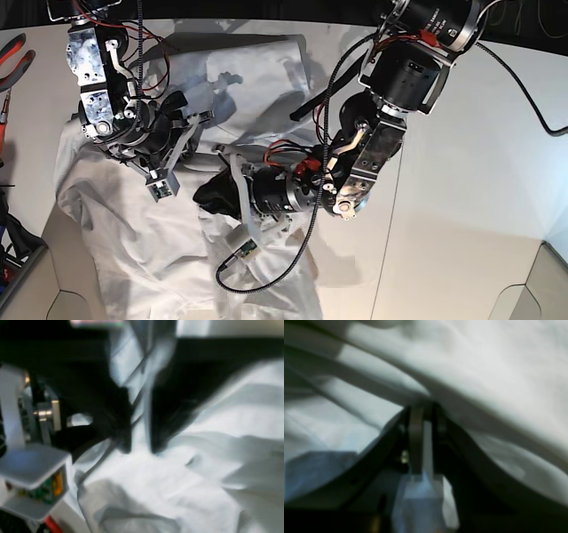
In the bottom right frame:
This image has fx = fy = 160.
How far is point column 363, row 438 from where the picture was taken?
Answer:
approximately 12.0 cm
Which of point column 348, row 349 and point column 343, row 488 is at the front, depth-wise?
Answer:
point column 343, row 488
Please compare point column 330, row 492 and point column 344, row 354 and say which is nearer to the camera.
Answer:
point column 330, row 492
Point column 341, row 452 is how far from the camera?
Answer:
approximately 11.8 cm
